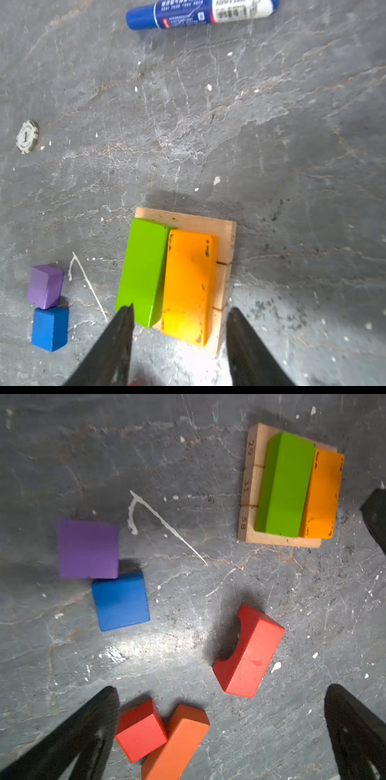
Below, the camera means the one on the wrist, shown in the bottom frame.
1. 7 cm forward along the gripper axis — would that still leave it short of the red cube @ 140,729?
no
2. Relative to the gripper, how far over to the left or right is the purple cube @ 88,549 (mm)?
74 to the left
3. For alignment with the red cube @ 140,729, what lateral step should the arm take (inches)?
2.3 to the left
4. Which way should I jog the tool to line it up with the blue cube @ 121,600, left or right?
left
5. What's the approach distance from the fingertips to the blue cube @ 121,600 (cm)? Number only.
5.4
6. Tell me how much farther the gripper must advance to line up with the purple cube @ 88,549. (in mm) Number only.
55
